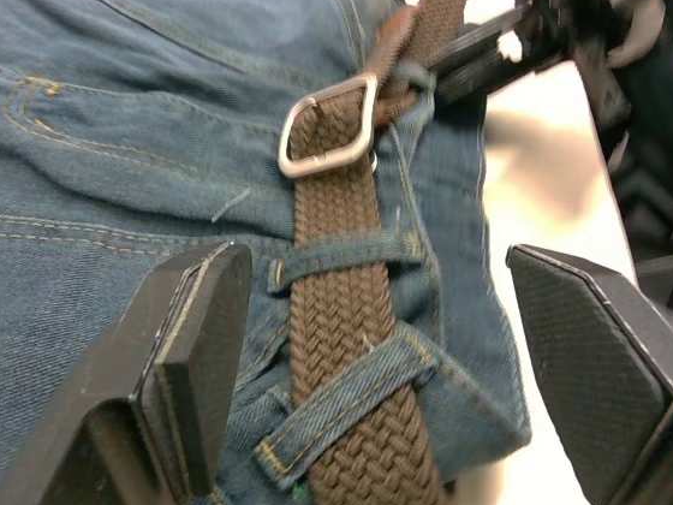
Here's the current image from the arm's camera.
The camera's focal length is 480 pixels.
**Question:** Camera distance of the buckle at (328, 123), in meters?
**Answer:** 0.199

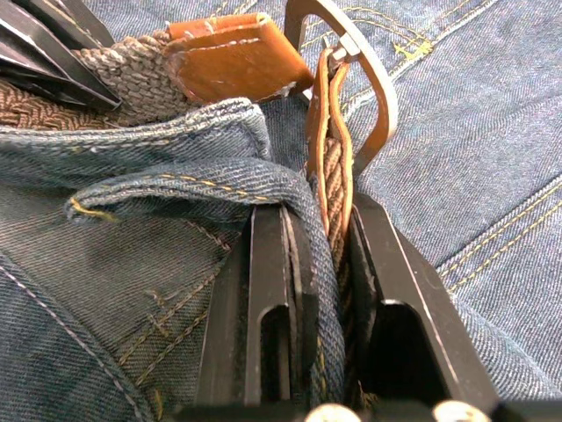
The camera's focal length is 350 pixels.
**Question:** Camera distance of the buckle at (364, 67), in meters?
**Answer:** 0.089

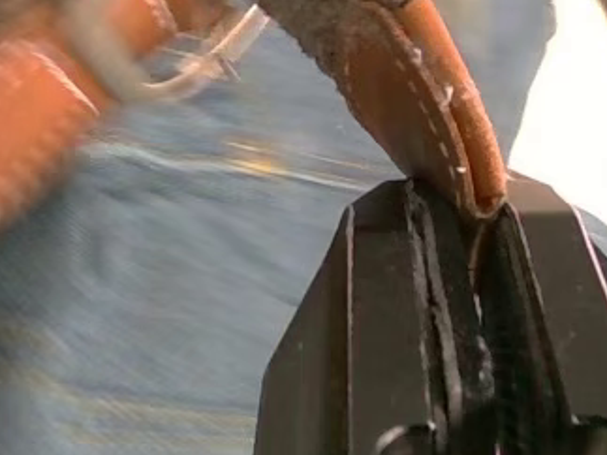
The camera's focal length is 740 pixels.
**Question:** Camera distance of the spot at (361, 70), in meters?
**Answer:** 0.082

